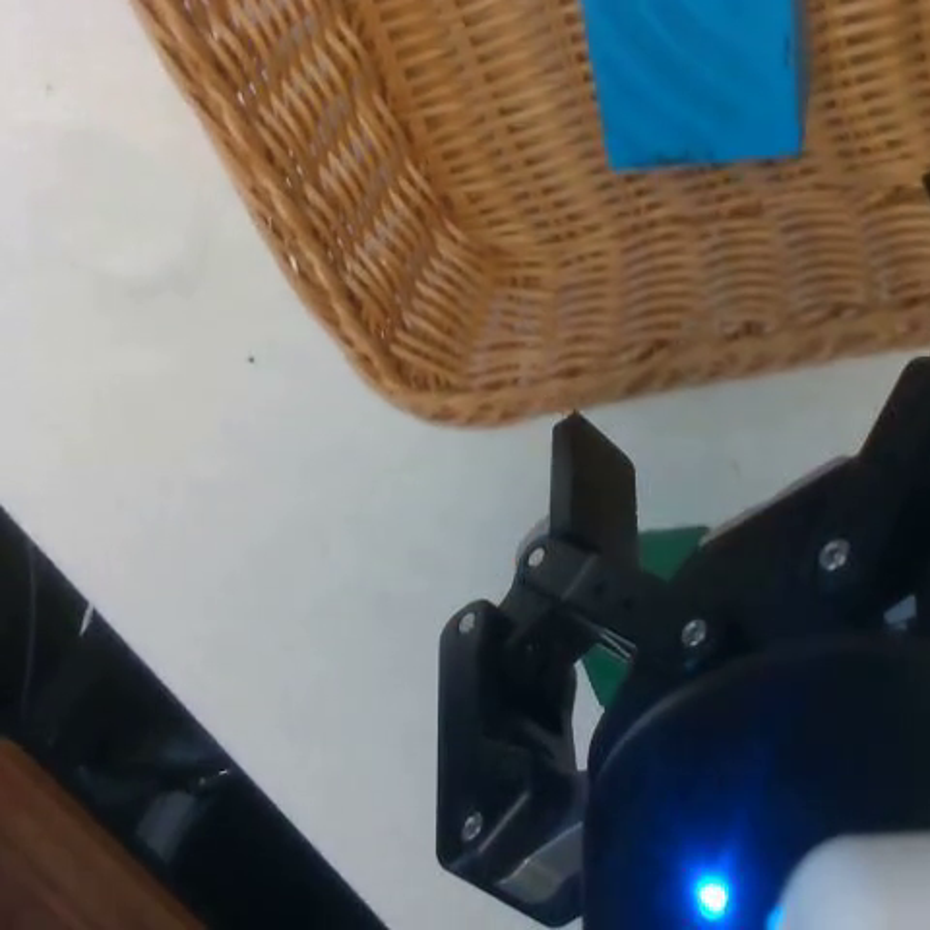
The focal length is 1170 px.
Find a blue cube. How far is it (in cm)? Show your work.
Pixel: (700, 78)
Opposite edges: (596, 85), (805, 73)
Span in pixels = √((805 - 596)² + (85 - 73)²) = 209 px
True span ≈ 5.1 cm
Depth = focal length × true span / span in pixels = 1170 × 5.1 / 209 = 28.6 cm
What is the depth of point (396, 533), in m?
0.497
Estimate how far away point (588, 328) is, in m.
0.368
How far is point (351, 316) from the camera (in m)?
0.357
